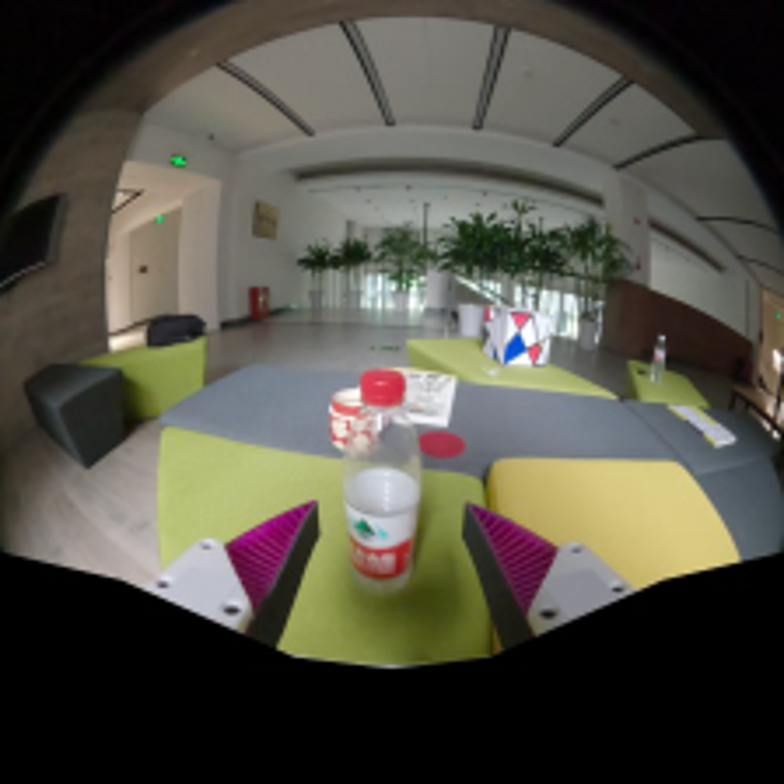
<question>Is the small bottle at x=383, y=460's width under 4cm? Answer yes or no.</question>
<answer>No</answer>
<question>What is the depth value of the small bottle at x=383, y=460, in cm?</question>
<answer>21.7cm</answer>
